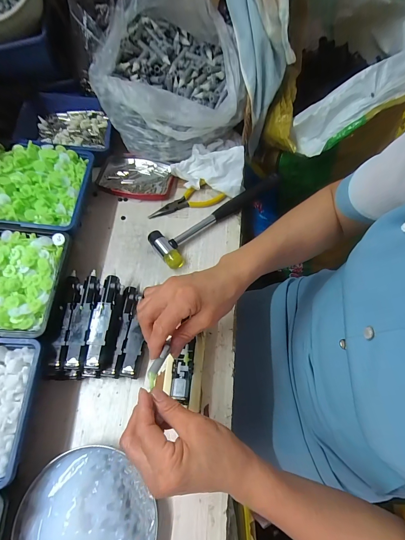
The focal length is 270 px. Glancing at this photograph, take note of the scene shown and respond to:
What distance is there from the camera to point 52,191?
409 mm

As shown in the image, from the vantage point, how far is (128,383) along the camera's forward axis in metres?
0.327

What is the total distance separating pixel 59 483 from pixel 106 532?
0.069 metres

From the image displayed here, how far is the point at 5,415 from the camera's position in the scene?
0.899ft

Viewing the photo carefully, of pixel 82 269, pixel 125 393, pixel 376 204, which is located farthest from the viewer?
pixel 82 269

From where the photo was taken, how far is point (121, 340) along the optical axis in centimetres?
33.7

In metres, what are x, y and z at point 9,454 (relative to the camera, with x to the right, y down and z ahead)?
(-0.192, 0.185, 0.258)

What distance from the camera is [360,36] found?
2.013 feet

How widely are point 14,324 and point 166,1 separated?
1.648 ft

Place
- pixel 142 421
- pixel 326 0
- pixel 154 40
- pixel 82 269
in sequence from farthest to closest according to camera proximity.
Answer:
pixel 326 0 → pixel 154 40 → pixel 82 269 → pixel 142 421

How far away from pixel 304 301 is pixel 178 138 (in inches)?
12.63

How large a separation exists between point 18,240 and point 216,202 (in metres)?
0.281

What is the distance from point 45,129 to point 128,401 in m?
0.469

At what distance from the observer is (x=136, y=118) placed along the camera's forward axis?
433mm

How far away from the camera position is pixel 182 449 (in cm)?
19.1

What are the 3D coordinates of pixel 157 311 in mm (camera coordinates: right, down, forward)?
(-43, 43, 260)

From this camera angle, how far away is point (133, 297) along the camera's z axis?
0.368 m

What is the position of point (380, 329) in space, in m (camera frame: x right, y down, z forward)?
(0.155, 0.054, 0.225)

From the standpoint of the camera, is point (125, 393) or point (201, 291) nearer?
point (201, 291)

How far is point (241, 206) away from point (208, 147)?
0.119 metres

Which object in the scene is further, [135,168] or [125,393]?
[135,168]

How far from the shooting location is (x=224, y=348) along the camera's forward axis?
1.119 feet

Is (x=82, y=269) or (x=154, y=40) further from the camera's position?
(x=154, y=40)
